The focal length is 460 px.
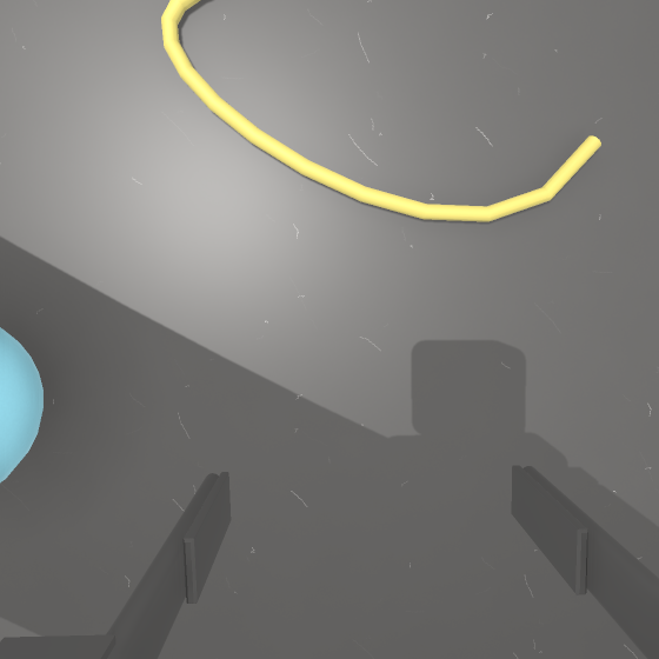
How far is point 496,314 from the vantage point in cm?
18.0

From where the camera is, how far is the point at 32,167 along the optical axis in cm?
17.0

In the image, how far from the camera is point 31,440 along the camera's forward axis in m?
0.153

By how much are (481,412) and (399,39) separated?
143 millimetres

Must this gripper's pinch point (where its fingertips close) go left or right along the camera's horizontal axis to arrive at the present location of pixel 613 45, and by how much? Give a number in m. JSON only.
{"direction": "right", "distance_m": 0.094}

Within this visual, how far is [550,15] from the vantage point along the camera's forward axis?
0.551ft

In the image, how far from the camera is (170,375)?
0.180 meters

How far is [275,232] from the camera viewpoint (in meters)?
0.175

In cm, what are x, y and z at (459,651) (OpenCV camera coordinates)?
(5.5, 13.6, 19.6)

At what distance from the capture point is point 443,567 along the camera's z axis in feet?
0.628

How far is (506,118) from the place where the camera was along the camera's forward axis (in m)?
0.172

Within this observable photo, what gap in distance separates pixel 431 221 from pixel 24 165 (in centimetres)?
15.2

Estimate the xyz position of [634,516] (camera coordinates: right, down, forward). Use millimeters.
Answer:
(125, 76, 190)

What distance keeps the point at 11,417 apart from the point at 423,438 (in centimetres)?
14.2

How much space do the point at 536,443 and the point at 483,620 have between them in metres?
0.079

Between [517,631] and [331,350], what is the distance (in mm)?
143

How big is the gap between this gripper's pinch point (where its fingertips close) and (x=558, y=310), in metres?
0.115

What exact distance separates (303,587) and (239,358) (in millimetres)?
99

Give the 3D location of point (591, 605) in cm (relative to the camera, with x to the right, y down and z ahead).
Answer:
(11.0, 11.6, 19.5)

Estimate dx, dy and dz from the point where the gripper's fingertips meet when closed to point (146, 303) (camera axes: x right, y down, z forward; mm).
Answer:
(-79, -49, 66)

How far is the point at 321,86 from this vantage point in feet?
0.555
